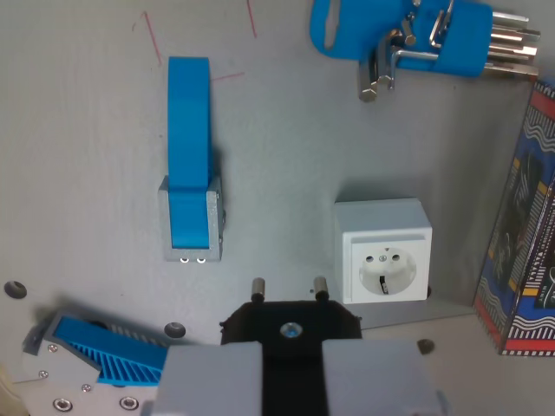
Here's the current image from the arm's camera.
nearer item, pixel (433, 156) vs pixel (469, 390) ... pixel (433, 156)
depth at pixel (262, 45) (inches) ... 13.5
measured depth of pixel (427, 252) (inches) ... 14.2
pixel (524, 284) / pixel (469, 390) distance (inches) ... 6.8
